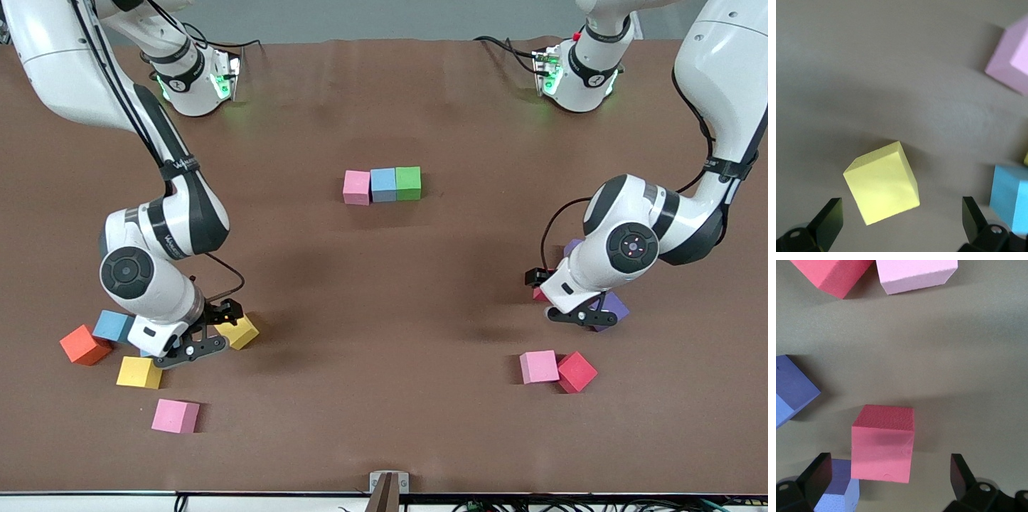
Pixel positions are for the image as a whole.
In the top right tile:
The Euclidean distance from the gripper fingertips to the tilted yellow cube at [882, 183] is 1.9 inches.
